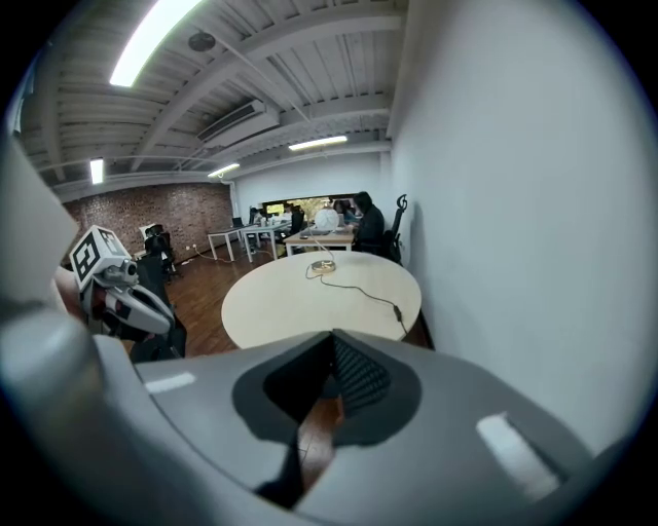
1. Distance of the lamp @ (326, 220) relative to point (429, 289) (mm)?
1079 millimeters
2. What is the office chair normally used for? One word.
Sitting
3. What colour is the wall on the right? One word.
White
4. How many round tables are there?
There is one round table.
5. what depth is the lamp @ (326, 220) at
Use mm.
761 millimeters
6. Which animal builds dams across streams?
The beaver
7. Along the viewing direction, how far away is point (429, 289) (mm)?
1207 millimeters
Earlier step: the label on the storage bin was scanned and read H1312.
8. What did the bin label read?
The bin label read H1312.
